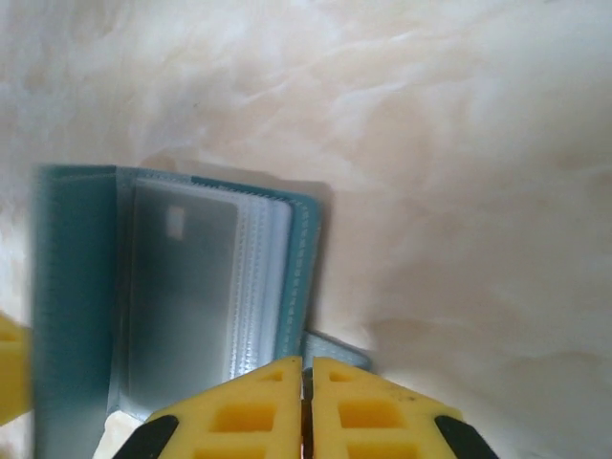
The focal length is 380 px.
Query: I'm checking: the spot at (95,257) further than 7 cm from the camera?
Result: yes
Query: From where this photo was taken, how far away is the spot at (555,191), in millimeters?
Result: 84 mm
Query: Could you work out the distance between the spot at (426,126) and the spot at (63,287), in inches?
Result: 4.6 in
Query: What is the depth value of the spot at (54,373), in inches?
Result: 4.5 in
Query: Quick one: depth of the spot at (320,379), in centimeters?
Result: 7.7 cm
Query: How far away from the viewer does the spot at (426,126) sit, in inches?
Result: 3.8 in
